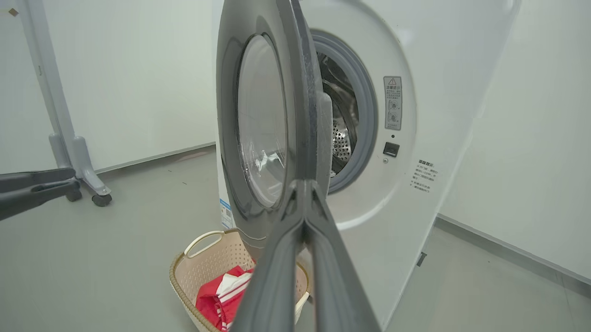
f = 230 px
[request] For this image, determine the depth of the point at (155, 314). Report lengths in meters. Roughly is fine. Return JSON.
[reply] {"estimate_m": 0.52}
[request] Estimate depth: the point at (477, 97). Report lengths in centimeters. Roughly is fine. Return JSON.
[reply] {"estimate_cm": 26}
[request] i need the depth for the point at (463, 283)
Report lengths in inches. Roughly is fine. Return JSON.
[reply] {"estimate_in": 27}
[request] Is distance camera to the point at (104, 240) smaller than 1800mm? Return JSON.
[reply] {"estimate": true}
